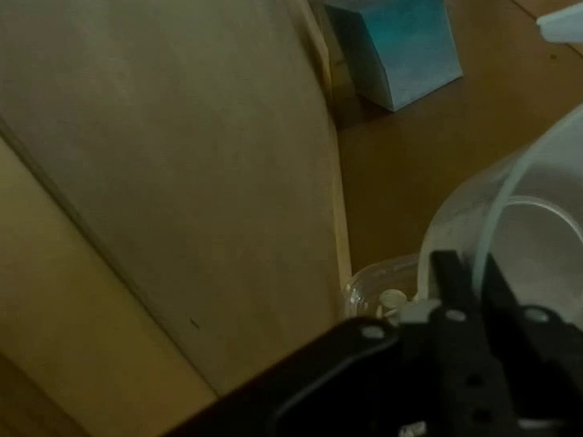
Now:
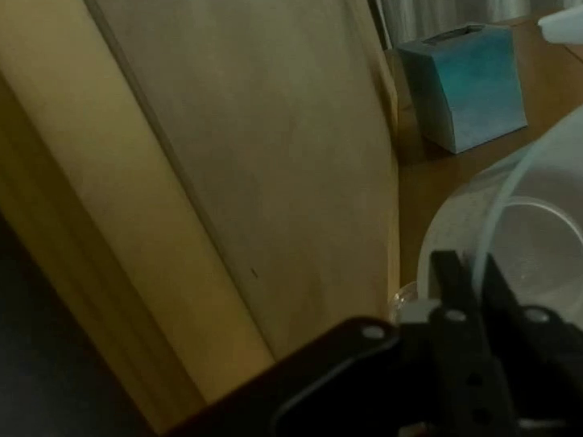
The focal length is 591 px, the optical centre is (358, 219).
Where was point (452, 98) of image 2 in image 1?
[385, 55]
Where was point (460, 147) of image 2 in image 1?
[397, 105]
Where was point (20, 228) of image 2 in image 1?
out of view
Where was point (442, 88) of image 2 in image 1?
[374, 46]
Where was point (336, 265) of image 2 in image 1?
[282, 272]
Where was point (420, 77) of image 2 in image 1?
[350, 35]
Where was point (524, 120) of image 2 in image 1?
[460, 70]
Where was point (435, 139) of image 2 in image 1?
[371, 97]
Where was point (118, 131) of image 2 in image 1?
[9, 220]
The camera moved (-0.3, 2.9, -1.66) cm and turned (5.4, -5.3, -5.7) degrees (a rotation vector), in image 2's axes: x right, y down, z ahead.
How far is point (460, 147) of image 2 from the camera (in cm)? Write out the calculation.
Match in image 1: (397, 105)
Lens distortion: small
With the camera's turn undone = (397, 105) rotated by (-5.4, 5.3, 5.7) degrees = (460, 168)
Shift in y = 168 - 147 = 21 px
Pixels from centre = 168 - 219 = -51 px
Depth = (focal length * move down - pixels from centre * move ahead) / shift = (591 * 2.9 - (-51) * (-1.66)) / 21 = (1713.9 - 84.66) / 21 = 1629.24 / 21 = 77.6 cm
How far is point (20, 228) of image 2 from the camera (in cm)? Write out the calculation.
Match in image 1: out of view, so can't triangulate
Estimated depth: about 13.7 cm
